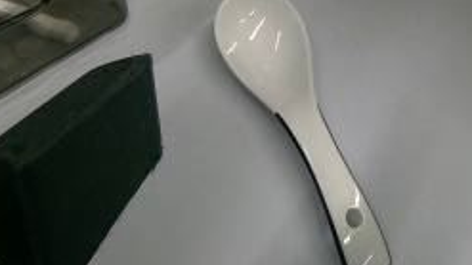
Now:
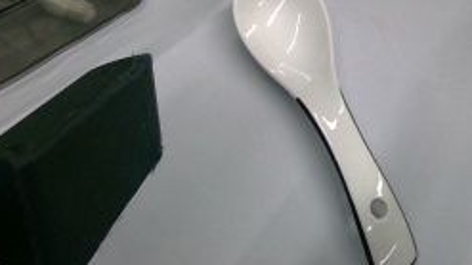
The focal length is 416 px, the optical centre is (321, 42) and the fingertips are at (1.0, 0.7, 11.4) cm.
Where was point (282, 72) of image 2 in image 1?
[261, 88]
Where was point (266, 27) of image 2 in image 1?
[247, 45]
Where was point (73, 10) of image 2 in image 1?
[57, 29]
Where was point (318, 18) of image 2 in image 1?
[297, 35]
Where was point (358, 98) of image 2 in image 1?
[335, 112]
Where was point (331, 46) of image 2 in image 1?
[309, 63]
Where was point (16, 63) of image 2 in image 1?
out of view
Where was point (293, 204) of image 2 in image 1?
[275, 213]
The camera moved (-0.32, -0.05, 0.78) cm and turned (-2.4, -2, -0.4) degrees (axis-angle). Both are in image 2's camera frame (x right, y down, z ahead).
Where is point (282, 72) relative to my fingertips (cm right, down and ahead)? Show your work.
Same point in image 1: (261, 88)
Lens distortion: small
Corrected for the turn = (261, 88) rotated by (2.4, 2, 0.4) degrees = (276, 70)
Disparity in x = 276 - 282 = -6 px, too small to triangulate
Estimated depth ≈ 17.8 cm
Right of the camera = (x - centre x) * depth / focal length = (282 - 321) * 17.8 / 416 = -1.7 cm
Down from the camera = (y - centre y) * depth / focal length = (72 - 42) * 17.8 / 416 = 1.3 cm
From the fingertips = (right, down, depth) - fingertips = (-1.7, 1.3, 17.8) - (1.0, 0.7, 11.4) = (-2.7, 0.6, 6.4) cm
Is that point where the fingertips would close? no
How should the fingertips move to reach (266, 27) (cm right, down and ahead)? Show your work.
Same point in image 1: (247, 45)
Lens distortion: small
Corrected for the turn = (247, 45) rotated by (2.4, 2, 0.4) degrees = (262, 27)
Disparity in x = 262 - 266 = -4 px, too small to triangulate
Estimated depth ≈ 19.4 cm
Right of the camera = (x - centre x) * depth / focal length = (266 - 321) * 19.4 / 416 = -2.6 cm
Down from the camera = (y - centre y) * depth / focal length = (27 - 42) * 19.4 / 416 = -0.7 cm
From the fingertips = (right, down, depth) - fingertips = (-2.6, -0.7, 19.4) - (1.0, 0.7, 11.4) = (-3.6, -1.4, 8.0) cm
Is that point where the fingertips would close? no
